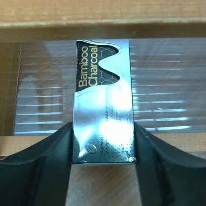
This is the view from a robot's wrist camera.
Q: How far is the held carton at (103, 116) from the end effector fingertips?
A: My estimate: 0.021 m.
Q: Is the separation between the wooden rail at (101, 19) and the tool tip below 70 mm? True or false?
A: false
